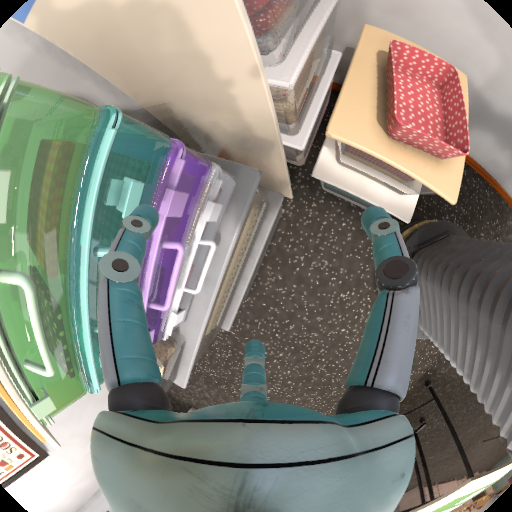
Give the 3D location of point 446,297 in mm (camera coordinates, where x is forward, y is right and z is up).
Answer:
(411, 554, -121)

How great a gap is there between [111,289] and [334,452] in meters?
0.07

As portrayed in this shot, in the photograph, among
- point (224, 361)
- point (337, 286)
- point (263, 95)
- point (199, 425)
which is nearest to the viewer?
point (199, 425)

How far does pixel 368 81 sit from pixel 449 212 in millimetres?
947

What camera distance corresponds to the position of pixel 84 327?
6.41 inches

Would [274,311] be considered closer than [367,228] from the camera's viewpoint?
No

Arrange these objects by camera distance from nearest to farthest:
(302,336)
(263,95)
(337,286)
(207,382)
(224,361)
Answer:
(263,95) < (337,286) < (302,336) < (224,361) < (207,382)

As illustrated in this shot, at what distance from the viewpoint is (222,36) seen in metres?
0.15

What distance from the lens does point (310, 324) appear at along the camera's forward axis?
107.8 cm

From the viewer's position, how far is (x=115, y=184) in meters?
0.15

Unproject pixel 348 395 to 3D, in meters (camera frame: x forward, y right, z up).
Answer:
(0.044, 0.025, -0.038)

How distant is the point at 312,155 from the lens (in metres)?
0.94

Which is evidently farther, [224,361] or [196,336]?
[224,361]

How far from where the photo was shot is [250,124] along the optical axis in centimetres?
39.9

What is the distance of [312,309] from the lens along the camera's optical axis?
1063mm

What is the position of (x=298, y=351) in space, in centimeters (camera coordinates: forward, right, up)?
(112.1, 25.2, -56.7)

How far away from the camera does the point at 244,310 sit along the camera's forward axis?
3.841 ft

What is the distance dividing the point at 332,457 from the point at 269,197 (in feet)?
2.43

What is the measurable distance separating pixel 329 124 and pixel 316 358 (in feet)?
3.86

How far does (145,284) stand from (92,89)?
0.54 meters

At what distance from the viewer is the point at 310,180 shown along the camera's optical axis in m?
0.97

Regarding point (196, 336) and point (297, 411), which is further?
point (196, 336)

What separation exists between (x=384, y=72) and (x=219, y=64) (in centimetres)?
40.6
